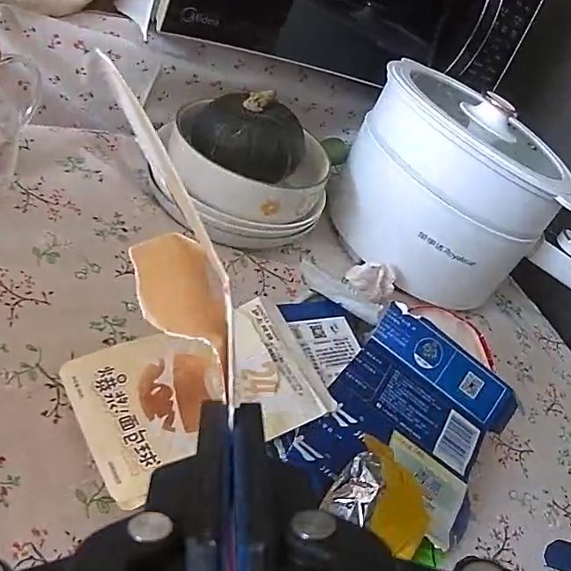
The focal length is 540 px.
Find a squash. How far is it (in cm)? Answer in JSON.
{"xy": [250, 135], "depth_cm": 44.7}
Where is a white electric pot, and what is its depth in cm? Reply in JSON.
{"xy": [446, 190], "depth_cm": 44.5}
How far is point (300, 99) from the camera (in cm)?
62.7
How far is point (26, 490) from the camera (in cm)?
27.1
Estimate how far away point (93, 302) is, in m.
0.39
